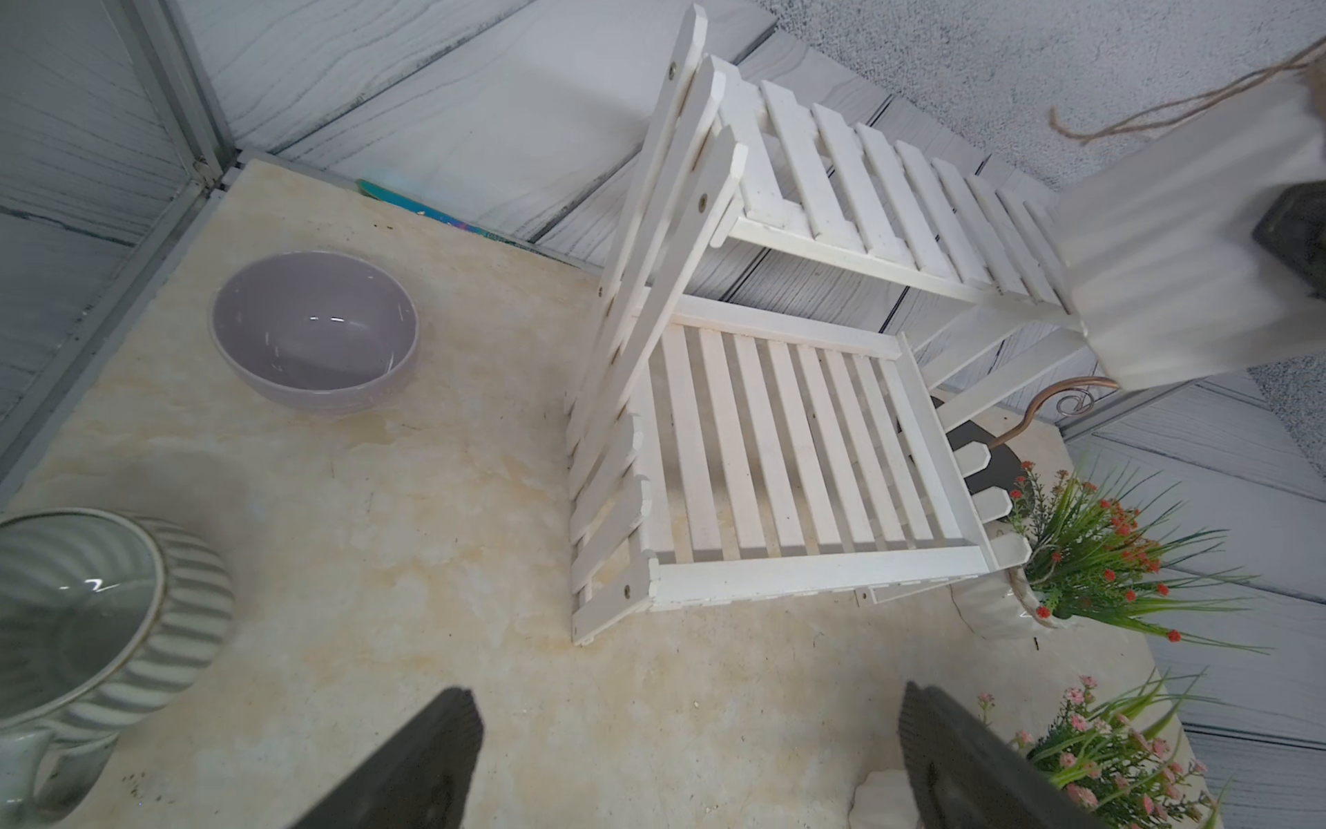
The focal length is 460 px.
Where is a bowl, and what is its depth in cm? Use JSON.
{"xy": [311, 320], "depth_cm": 34.7}
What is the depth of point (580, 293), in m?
0.494
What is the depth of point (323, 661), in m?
0.285
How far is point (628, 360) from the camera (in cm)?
26.4
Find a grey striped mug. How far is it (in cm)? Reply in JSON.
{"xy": [154, 574], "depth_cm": 22.0}
